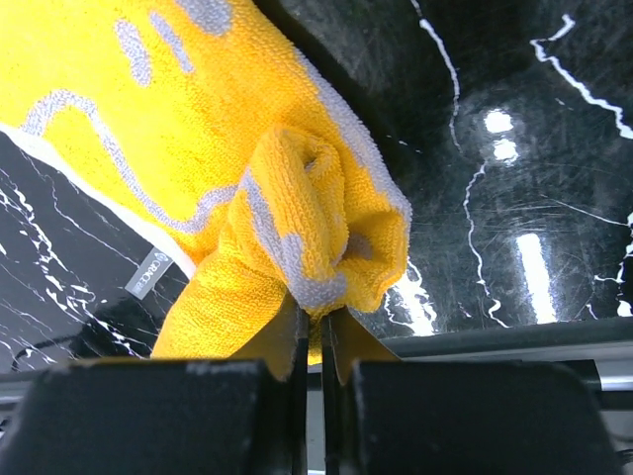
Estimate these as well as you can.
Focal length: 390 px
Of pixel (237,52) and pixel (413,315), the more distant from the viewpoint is pixel (413,315).
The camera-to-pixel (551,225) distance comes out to six inches.
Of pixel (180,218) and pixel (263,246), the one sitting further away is pixel (180,218).
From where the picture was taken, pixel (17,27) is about five inches away.
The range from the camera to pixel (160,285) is nine inches.
